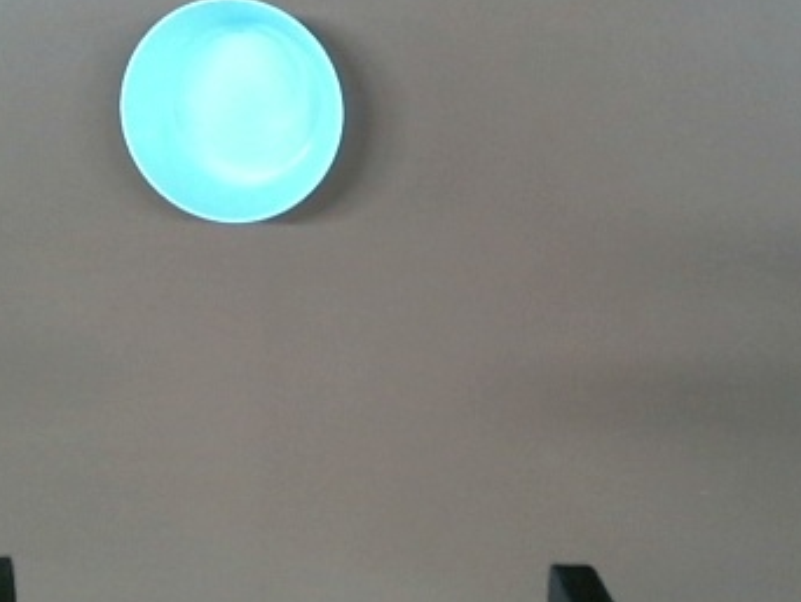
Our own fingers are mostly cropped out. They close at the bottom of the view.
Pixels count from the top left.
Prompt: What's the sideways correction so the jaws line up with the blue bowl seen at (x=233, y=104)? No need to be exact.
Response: About 53 millimeters to the left, I think.

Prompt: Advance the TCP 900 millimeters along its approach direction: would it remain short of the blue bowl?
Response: No.

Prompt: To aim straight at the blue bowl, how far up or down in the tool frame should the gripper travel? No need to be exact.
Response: Moving 104 millimeters up aligns it.

